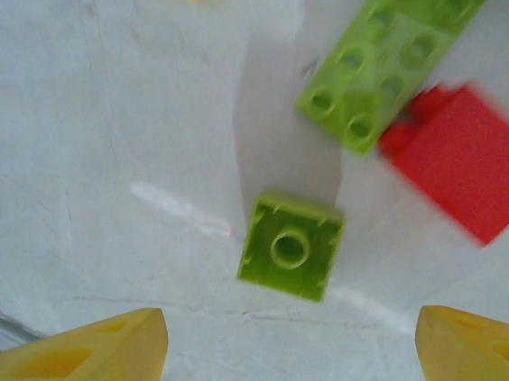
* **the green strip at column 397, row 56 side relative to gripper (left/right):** right
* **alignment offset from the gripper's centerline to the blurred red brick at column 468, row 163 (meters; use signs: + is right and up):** (+0.051, +0.036)
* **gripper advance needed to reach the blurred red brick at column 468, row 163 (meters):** 0.026
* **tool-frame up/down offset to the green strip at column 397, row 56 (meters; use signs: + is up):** +0.061
